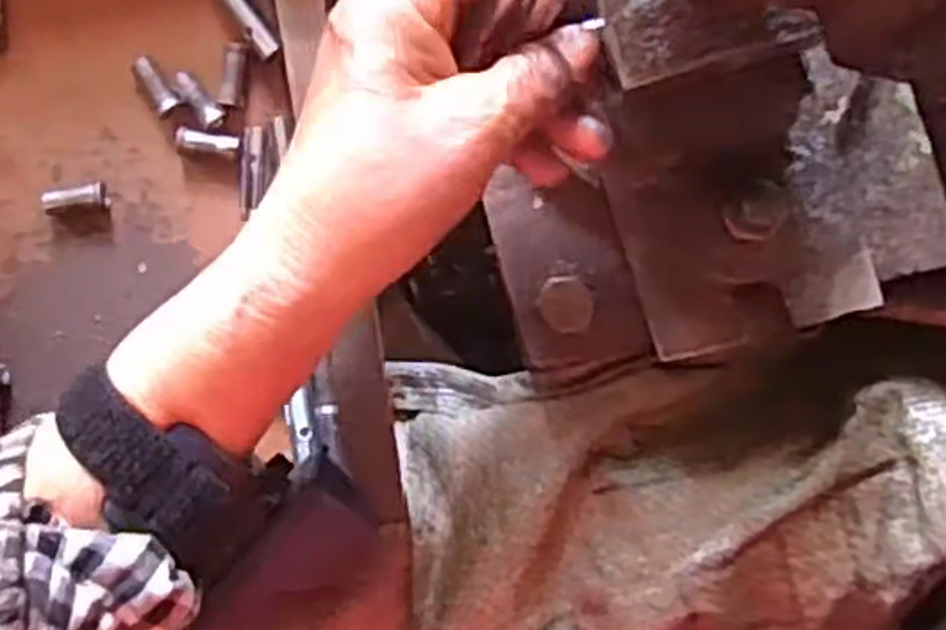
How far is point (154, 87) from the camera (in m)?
0.43
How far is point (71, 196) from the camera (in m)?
0.43
